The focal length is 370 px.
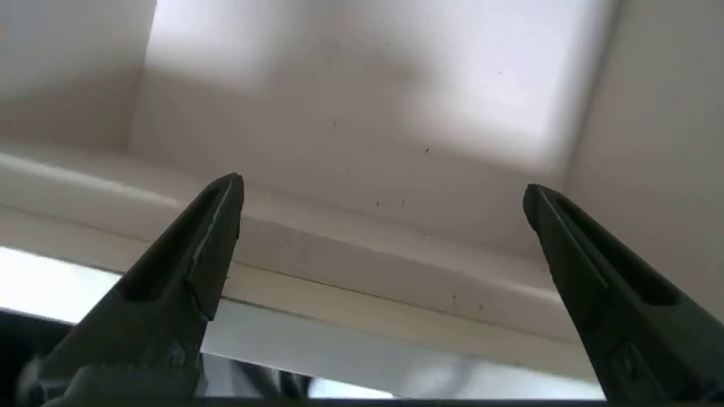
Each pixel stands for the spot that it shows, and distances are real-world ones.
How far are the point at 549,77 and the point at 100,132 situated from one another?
29.5 centimetres

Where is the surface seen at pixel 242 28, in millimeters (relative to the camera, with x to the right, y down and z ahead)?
(-81, -117, 251)

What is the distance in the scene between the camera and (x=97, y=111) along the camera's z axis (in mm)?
208

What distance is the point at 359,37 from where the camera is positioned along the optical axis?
0.840 ft

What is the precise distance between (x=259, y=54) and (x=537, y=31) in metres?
0.197

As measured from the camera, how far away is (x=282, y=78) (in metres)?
0.255

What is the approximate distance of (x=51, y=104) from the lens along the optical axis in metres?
0.180

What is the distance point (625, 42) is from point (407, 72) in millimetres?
143

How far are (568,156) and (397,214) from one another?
136mm

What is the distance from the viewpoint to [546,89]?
266 millimetres

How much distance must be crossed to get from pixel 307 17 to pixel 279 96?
0.187ft

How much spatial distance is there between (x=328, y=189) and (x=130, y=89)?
0.139 metres

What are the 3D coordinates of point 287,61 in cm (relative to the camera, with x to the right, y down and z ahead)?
(-5.0, -9.6, 25.5)

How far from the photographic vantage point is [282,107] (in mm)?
256

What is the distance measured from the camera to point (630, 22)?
24.4cm

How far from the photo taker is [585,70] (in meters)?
0.264

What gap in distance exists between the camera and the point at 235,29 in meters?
0.251

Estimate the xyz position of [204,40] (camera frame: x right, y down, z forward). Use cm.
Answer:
(-10.6, -10.8, 24.8)
